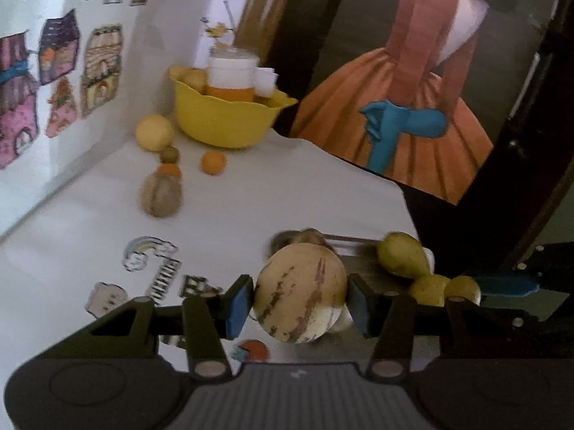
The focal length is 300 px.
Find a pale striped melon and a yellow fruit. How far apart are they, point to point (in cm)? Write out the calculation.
Pale striped melon: pixel (301, 285), depth ≈ 13.7 cm
Yellow fruit: pixel (464, 286), depth ≈ 17.4 cm
Difference in the image plane ≈ 11.0 cm
Depth difference = 17.4 - 13.7 = 3.7 cm
Straight-line distance = sqrt(difference in the image plane^2 + depth difference^2) = sqrt(11.0^2 + 3.7^2) = 11.6 cm
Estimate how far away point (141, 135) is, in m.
0.39
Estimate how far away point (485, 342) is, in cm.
6.1
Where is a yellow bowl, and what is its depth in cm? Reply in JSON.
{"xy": [215, 121], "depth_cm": 42.5}
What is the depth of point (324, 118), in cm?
82.4
